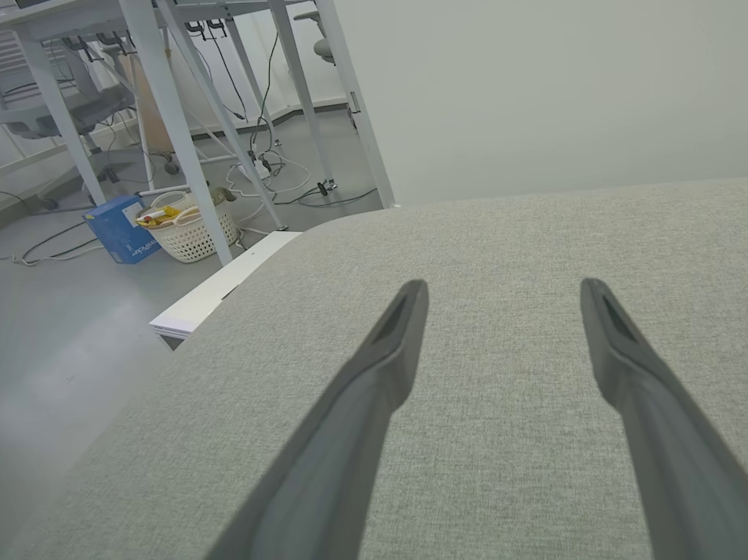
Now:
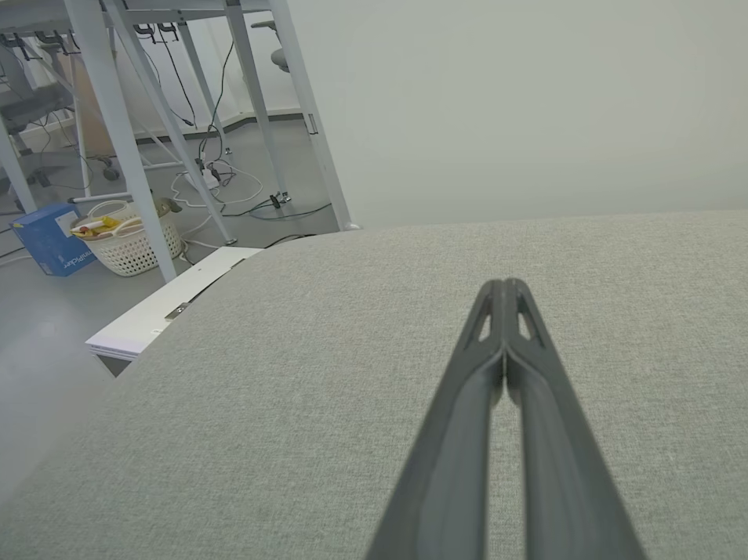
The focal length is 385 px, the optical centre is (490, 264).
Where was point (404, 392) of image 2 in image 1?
[458, 369]
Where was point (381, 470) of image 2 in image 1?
[435, 452]
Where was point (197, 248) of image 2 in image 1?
[252, 235]
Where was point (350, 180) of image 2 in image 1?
[393, 159]
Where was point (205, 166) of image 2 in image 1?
[257, 157]
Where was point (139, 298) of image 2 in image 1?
[199, 283]
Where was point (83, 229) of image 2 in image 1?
[147, 218]
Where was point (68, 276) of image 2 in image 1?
[136, 264]
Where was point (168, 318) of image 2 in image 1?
[223, 298]
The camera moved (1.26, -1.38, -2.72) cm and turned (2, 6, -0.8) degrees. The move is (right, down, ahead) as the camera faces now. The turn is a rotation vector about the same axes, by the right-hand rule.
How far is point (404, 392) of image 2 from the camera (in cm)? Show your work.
Match in image 1: (458, 369)
Lens distortion: small
Without the rotation = (458, 369) rotated by (-2, -6, 0.8) degrees = (415, 384)
Shift in x = 415 - 404 = 11 px
Pixels from centre = 415 - 490 = -75 px
Depth = (focal length × move right - pixels from centre × move ahead) / shift = (385 × 1.26 - (-75) × (-2.72)) / 11 = (485.1 - 204) / 11 = 281.1 / 11 = 25.6 cm
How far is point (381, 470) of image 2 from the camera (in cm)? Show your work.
Match in image 1: (435, 452)
Lens distortion: small
Without the rotation = (435, 452) rotated by (-2, -6, 0.8) degrees = (389, 472)
Shift in x = 389 - 381 = 8 px, too small to triangulate
Depth ≈ 22.2 cm
